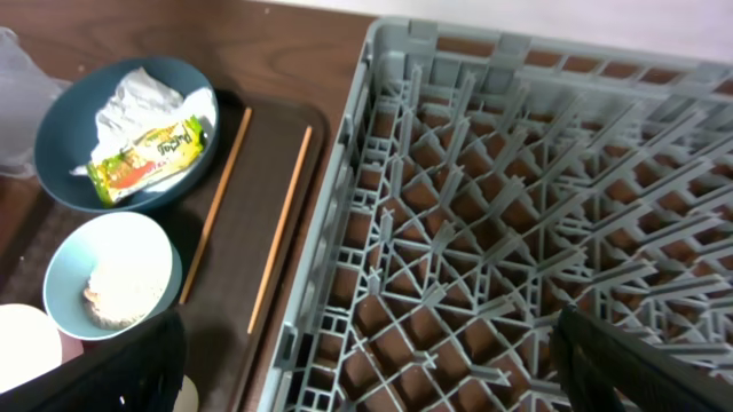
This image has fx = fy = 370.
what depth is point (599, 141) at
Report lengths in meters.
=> approx. 0.412 m
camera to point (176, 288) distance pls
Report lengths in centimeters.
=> approx. 36.4 cm
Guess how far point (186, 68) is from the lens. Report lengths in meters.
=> approx. 0.432 m
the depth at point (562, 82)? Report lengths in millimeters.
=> approx. 407 mm
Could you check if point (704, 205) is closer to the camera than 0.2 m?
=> no
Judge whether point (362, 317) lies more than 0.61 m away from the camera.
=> no
